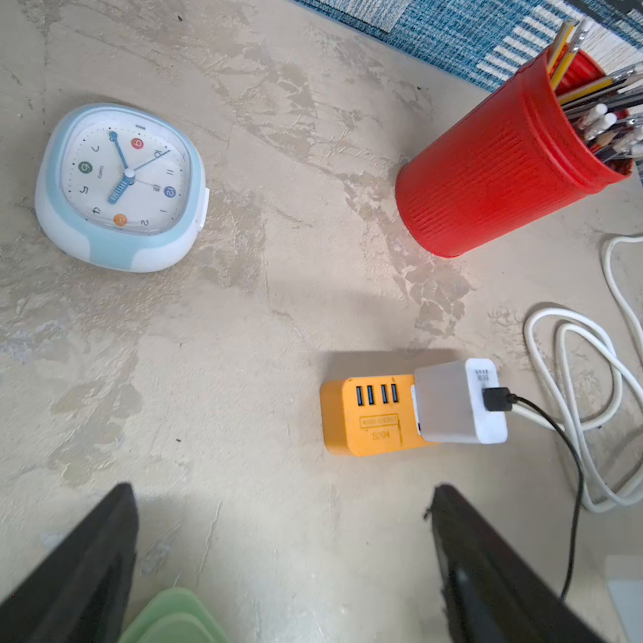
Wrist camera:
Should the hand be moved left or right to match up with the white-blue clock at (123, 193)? left
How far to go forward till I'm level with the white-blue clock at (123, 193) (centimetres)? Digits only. 17.8
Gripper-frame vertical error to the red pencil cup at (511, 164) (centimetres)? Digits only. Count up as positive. 3.0
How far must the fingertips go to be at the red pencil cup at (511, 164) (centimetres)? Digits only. 29.4
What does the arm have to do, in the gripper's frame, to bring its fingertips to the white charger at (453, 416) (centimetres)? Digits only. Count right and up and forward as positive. (10.8, -10.3, 13.1)
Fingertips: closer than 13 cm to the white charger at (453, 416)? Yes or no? no
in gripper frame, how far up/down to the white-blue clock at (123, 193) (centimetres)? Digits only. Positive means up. 2.5
